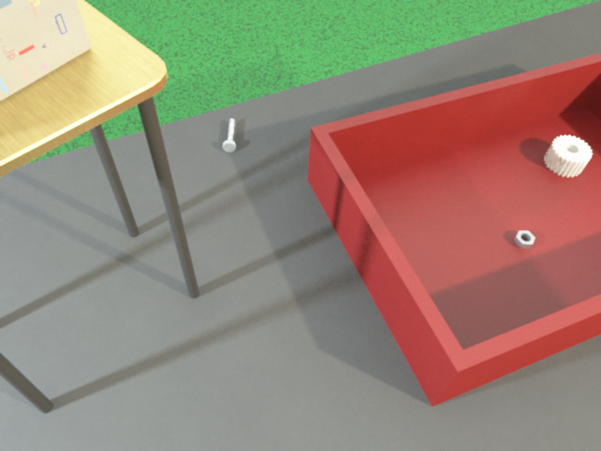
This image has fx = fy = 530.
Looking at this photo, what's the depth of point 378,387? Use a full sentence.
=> From the lens, point 378,387 is about 431 millimeters away.
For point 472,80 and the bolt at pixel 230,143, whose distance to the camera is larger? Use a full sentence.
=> Comparing how far point 472,80 and the bolt at pixel 230,143 are from the camera, the farther is point 472,80.
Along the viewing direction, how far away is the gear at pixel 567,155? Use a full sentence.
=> The gear at pixel 567,155 sits 563 millimeters from the camera.
